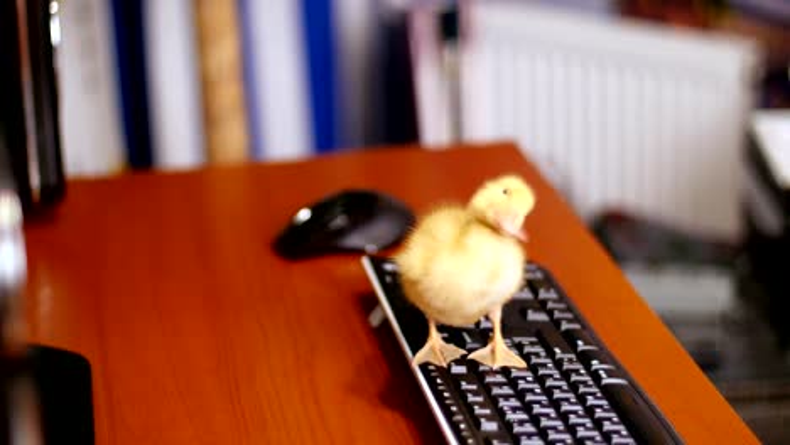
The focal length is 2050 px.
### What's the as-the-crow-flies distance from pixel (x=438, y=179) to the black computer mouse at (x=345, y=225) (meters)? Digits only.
0.20

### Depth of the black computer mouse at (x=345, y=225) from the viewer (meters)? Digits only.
1.59

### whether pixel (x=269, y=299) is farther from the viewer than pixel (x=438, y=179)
no

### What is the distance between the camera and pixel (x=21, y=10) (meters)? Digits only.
1.57

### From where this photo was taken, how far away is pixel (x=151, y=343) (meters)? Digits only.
1.46

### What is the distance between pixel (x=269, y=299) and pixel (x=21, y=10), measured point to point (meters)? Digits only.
0.30

